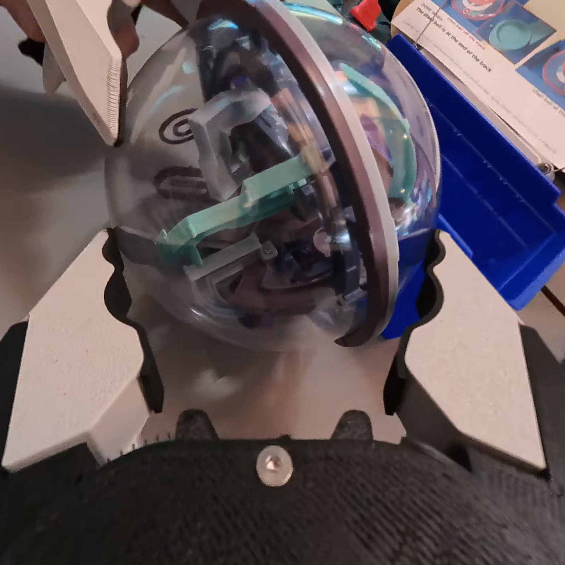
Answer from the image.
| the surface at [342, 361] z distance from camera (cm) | 23 |
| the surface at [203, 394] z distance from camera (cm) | 18 |
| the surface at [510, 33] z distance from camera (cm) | 31 |
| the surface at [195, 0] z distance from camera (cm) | 16 |
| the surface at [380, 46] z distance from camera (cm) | 10 |
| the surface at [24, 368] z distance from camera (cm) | 7 |
